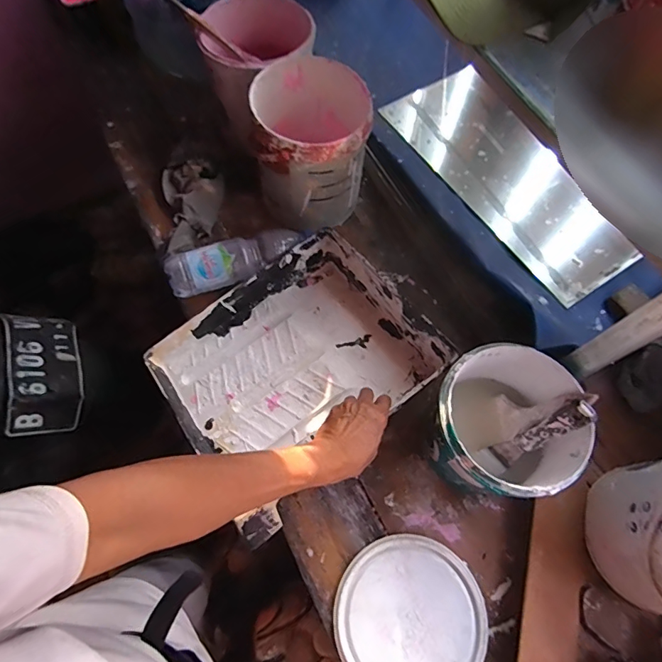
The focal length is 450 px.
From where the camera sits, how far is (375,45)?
97.1 centimetres

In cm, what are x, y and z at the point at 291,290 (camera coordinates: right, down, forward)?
(-6.5, -6.6, 73.2)

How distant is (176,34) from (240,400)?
0.70 meters

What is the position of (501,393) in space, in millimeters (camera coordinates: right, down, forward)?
(231, 85, 607)

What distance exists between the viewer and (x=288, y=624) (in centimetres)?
114.6

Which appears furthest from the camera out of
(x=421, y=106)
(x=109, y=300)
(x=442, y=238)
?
(x=109, y=300)

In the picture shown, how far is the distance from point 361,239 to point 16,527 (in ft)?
2.13

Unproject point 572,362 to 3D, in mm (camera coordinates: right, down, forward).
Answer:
(285, 37, 525)

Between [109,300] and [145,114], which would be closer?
[145,114]

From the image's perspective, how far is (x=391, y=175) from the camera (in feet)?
2.54

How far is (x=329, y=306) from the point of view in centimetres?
71.4

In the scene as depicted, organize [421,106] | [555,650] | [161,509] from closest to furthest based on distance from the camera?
1. [161,509]
2. [555,650]
3. [421,106]

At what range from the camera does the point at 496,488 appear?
1.539ft

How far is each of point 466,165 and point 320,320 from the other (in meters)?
0.40

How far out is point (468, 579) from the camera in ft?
1.84

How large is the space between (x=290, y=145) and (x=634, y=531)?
2.078ft

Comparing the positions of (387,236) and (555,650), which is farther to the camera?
(387,236)

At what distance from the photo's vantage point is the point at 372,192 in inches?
32.73

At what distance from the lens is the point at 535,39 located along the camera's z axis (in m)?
0.50

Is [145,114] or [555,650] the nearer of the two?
[555,650]

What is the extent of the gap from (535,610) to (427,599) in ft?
0.41

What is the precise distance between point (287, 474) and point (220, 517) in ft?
0.23

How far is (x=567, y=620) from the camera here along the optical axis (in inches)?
21.50
